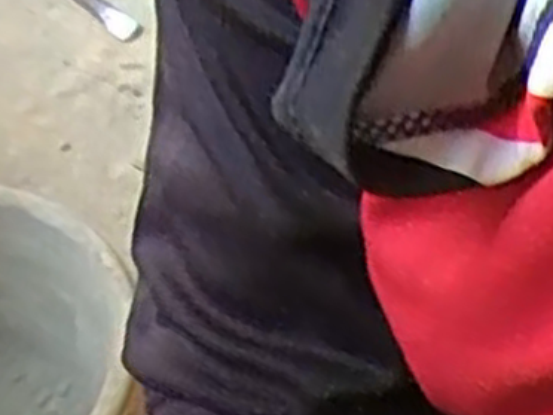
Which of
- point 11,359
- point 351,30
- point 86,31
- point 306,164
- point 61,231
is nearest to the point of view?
point 351,30

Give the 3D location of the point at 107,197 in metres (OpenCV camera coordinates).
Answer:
(-0.128, -0.007, 0.865)

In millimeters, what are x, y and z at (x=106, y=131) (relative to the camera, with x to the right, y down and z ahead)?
(-139, -61, 937)

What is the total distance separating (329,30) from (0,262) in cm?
54.7

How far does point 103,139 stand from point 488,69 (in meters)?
0.753

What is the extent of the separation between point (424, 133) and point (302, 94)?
0.027 m

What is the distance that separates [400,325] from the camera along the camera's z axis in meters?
0.250

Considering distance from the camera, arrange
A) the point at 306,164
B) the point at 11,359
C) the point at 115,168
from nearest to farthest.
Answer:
the point at 306,164 < the point at 11,359 < the point at 115,168

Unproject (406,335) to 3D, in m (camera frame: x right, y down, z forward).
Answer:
(0.029, 0.029, 0.250)

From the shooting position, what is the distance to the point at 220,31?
10.88 inches

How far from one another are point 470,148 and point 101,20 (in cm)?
86.1

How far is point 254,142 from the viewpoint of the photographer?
0.278 meters

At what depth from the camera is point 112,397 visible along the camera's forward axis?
60.5cm

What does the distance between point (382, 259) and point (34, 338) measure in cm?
54.8

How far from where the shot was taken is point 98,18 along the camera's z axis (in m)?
1.036

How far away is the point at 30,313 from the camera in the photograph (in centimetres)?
73.7

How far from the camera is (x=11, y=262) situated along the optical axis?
0.709 m

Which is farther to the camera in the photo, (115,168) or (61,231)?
(115,168)

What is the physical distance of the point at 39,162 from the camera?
37.17 inches

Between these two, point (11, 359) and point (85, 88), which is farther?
point (85, 88)

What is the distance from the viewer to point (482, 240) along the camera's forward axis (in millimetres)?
220

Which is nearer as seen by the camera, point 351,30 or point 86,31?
point 351,30

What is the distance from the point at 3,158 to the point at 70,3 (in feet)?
0.611
